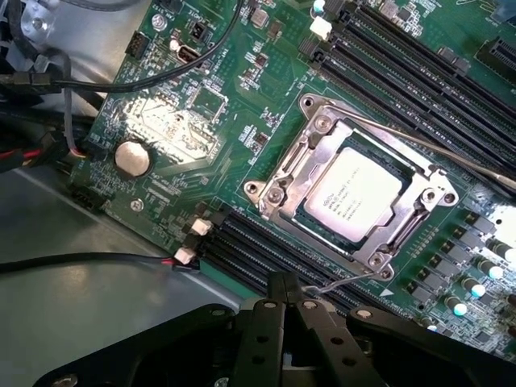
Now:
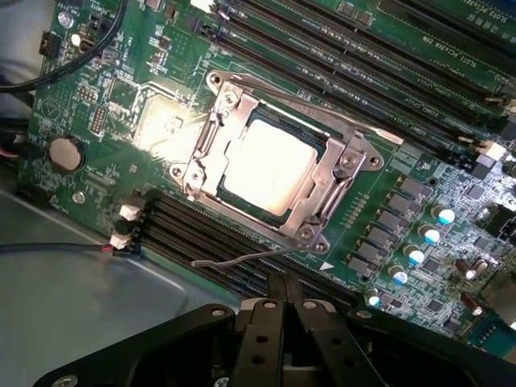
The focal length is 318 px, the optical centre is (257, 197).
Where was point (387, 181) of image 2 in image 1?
[457, 217]
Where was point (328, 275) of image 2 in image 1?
[387, 301]
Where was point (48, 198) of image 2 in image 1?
[102, 203]
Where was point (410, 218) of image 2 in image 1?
[473, 253]
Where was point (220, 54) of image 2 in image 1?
[317, 78]
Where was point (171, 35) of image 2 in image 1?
[269, 53]
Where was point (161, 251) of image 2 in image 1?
[221, 268]
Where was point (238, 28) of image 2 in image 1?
[341, 56]
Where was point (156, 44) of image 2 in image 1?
[252, 60]
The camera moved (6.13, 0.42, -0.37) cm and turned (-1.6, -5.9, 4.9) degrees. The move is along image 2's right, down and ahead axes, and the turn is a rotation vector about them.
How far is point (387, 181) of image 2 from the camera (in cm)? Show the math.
In image 1: (457, 217)
Lens distortion: small
Corrected for the turn = (457, 217) rotated by (1.6, 5.9, -4.9) degrees = (507, 189)
Disparity in x = 507 - 387 = 120 px
Pixels from centre = 507 - 257 = 250 px
Depth = (focal length * move right - pixels from centre * move ahead) / disparity = (318 * 6.13 - 250 * (-0.37)) / 120 = (1949.34 - (-92.5)) / 120 = 2041.84 / 120 = 17.0 cm
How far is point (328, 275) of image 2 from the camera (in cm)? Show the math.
In image 1: (387, 301)
Lens distortion: small
Corrected for the turn = (387, 301) rotated by (1.6, 5.9, -4.9) degrees = (434, 283)
Disparity in x = 434 - 328 = 106 px
Pixels from centre = 434 - 257 = 177 px
Depth = (focal length * move right - pixels from centre * move ahead) / disparity = (318 * 6.13 - 177 * (-0.37)) / 106 = (1949.34 - (-65.49)) / 106 = 2014.83 / 106 = 19.0 cm
